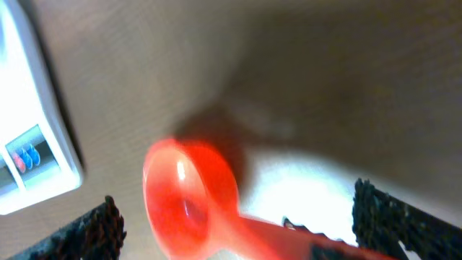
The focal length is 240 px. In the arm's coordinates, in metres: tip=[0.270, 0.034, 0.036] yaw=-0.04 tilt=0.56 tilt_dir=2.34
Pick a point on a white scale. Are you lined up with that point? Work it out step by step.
White scale: pixel (40, 168)
Where the gripper would land: (263, 183)
Offset right in the image ~ -0.199 m
Offset up in the image ~ -0.007 m (as if seen from straight overhead; perspective puts the point's pixel above the landing spot)
Image right, in the arm's axes = (cos(yaw), sin(yaw)) = (cos(-0.04), sin(-0.04)) = (0.999, -0.040)
Image up, in the arm's axes = (-sin(yaw), cos(yaw)) = (0.040, 0.999)
Move = offset right * image right + offset up * image up = -0.199 * (0.999, -0.040) + (-0.007) * (0.040, 0.999) = (-0.199, 0.001) m
Target = tip + move = (0.270, 0.034) + (-0.199, 0.001) = (0.071, 0.035) m
Length of the move = sqrt((-0.199)**2 + 0.001**2) = 0.199 m
Lined up (within 0.02 m)? 0.199 >= 0.02, so no
